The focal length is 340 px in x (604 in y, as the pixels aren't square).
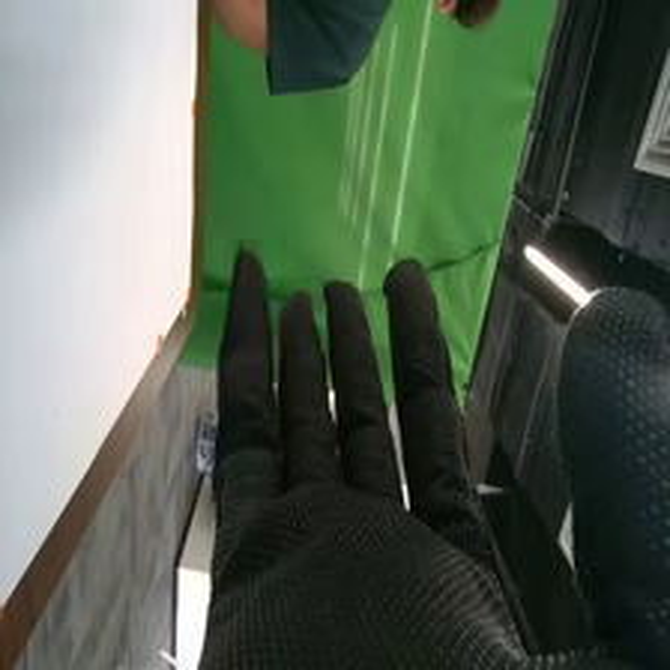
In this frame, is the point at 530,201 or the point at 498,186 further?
the point at 530,201

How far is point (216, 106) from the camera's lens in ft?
4.323

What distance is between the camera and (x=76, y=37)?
0.208m

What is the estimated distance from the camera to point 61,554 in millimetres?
247

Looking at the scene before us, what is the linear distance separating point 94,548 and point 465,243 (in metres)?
1.787

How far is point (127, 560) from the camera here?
5.833ft

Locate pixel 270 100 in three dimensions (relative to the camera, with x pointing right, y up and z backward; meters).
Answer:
(-0.263, 0.511, -1.317)

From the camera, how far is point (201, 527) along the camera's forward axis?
9.265 ft

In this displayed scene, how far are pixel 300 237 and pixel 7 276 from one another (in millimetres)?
1266

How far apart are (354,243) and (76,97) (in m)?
1.264

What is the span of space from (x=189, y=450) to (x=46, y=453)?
112.55 inches

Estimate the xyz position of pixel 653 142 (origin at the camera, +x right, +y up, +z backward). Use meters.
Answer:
(1.551, 0.528, -1.651)

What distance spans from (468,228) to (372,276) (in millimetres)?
425

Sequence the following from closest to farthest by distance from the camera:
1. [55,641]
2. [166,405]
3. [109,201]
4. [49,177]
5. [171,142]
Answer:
[49,177]
[109,201]
[171,142]
[55,641]
[166,405]

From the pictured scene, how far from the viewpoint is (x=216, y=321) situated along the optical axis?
57.73 inches

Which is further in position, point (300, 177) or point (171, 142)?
point (300, 177)

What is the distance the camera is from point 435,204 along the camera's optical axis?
143.3 centimetres

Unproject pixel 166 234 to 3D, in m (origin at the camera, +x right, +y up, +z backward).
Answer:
(-0.187, 0.060, -0.366)

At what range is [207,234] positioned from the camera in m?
1.410

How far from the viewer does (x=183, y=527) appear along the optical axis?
2.754 m

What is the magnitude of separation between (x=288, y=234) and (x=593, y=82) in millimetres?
2101

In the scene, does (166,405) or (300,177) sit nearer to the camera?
(300,177)

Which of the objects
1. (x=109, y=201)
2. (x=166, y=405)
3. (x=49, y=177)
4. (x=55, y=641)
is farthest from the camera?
(x=166, y=405)
